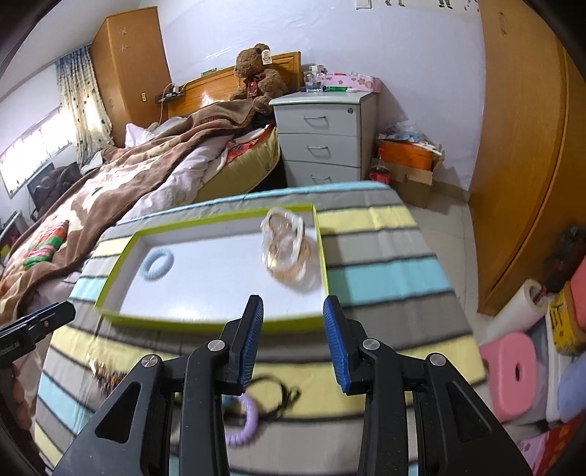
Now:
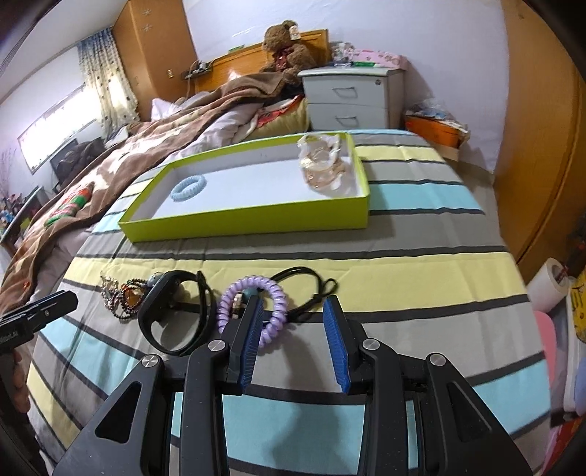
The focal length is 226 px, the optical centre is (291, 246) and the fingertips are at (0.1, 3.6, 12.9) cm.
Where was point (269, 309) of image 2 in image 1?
[243, 412]
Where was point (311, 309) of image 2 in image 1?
[278, 413]
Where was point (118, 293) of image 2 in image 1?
[109, 381]
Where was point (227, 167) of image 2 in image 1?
[194, 239]
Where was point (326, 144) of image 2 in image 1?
[290, 226]
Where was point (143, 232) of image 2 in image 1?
[118, 320]
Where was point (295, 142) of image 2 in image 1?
[259, 220]
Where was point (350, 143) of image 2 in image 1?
[315, 219]
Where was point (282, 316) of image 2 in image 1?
[254, 420]
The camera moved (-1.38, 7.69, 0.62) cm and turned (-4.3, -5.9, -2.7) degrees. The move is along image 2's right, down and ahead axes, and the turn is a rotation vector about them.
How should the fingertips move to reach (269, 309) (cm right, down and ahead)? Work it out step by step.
Match in image 1: (243, 412)
Lens distortion: too large to triangulate
Estimated depth ≈ 14.9 cm
Right of the camera ≈ -1.5 cm
Down from the camera ≈ 4.3 cm
Offset = (right, down, depth) − fingertips = (-1.5, 4.3, 14.9) − (0.1, 3.6, 12.9) = (-1.6, 0.7, 2.0) cm
Between the fingers? no
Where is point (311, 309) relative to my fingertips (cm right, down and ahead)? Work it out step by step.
Match in image 1: (278, 413)
Lens distortion: too large to triangulate
Estimated depth ≈ 14.4 cm
Right of the camera ≈ 1.3 cm
Down from the camera ≈ 4.2 cm
Offset = (right, down, depth) − fingertips = (1.3, 4.2, 14.4) − (0.1, 3.6, 12.9) = (1.2, 0.6, 1.5) cm
Between the fingers? maybe
